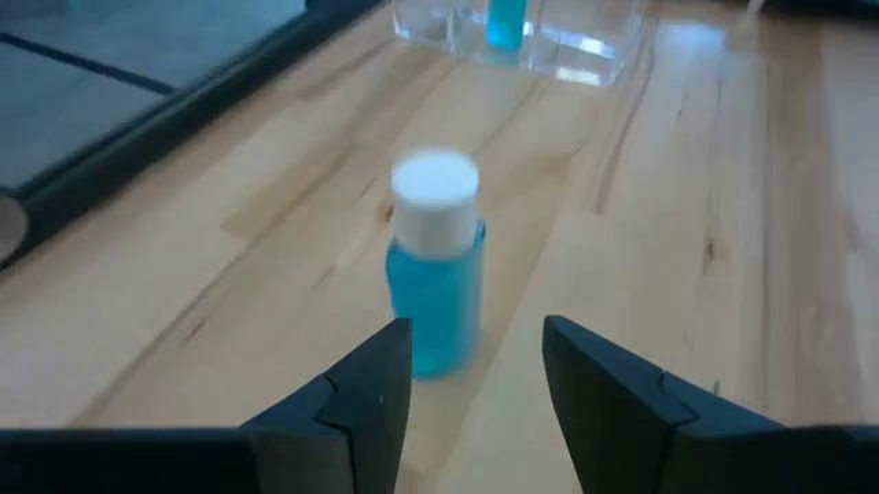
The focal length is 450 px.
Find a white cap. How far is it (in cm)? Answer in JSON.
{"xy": [434, 183], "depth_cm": 11.2}
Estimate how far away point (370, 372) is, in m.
0.074
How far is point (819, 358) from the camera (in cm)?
17.7
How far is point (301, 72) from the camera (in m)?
0.328
